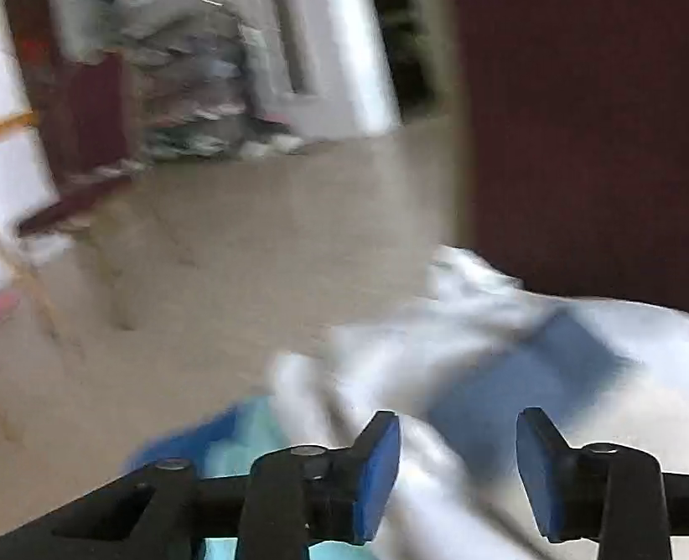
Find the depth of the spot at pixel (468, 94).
The depth of the spot at pixel (468, 94) is 59.3 cm.
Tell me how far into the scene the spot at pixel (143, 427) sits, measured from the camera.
The distance from the camera to the spot at pixel (143, 427) is 143.6 cm.
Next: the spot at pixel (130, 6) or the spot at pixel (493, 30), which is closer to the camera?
Of the two, the spot at pixel (130, 6) and the spot at pixel (493, 30), the one nearest the camera is the spot at pixel (493, 30).
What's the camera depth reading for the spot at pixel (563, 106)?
The spot at pixel (563, 106) lies at roughly 48.7 cm from the camera.
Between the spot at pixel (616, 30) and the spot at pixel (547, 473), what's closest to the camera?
When the spot at pixel (616, 30) and the spot at pixel (547, 473) are compared by distance to the camera, the closer is the spot at pixel (547, 473).
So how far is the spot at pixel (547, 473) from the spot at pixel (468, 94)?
The distance of the spot at pixel (547, 473) from the spot at pixel (468, 94) is about 54.6 cm.
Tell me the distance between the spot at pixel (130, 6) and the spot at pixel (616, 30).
A string stretched from the spot at pixel (130, 6) to the spot at pixel (616, 30) would measure 501.3 cm.
